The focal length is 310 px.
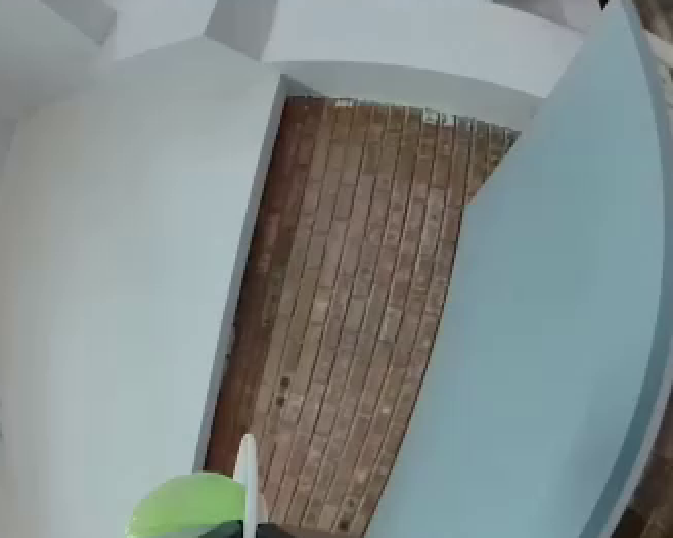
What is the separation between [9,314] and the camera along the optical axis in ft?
3.149

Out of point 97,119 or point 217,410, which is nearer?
point 217,410

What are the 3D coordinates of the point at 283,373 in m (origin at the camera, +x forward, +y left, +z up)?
(0.975, 0.169, -0.341)

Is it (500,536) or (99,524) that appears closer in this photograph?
(500,536)

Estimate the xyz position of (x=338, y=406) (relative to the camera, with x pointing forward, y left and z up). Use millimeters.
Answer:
(940, -21, -434)

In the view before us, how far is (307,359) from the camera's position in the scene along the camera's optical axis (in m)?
0.980

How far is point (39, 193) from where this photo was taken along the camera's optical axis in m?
1.071

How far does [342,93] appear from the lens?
1.137 meters

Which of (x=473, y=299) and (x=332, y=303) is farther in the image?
(x=332, y=303)

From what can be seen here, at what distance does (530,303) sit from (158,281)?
0.995 m

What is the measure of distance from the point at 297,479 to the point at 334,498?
146mm

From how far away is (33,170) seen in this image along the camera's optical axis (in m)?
1.108

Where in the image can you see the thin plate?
(244, 510)

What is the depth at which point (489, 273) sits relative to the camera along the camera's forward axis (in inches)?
27.39

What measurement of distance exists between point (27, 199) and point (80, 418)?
1.117 m

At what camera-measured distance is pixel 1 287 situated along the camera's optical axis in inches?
39.20

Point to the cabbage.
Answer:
(185, 506)

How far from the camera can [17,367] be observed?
35.38 inches

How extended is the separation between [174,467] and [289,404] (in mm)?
468
